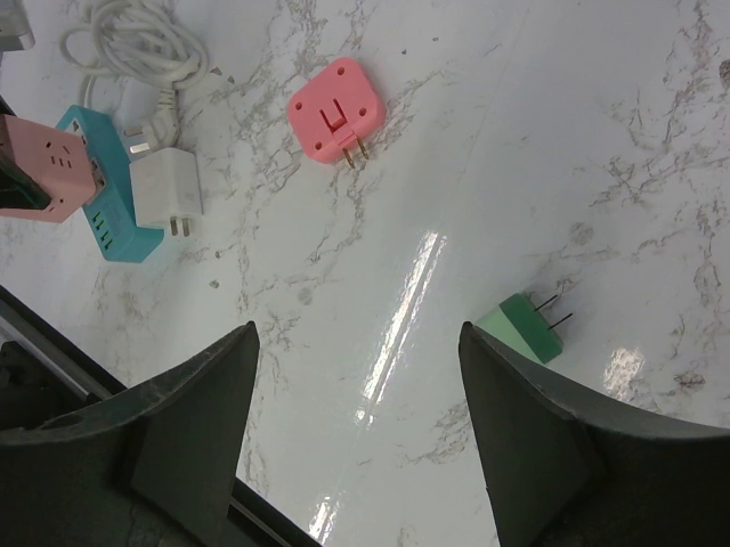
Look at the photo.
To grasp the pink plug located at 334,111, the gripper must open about 7 centimeters.
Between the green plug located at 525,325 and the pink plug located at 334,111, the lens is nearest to the green plug.
